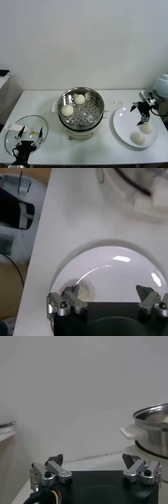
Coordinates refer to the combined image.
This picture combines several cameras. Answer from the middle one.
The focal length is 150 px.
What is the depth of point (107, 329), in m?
0.13
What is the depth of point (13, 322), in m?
1.01
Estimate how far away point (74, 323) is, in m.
0.13
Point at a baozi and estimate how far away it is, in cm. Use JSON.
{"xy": [83, 292], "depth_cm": 38.9}
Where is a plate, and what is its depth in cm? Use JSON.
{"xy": [111, 270], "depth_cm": 40.1}
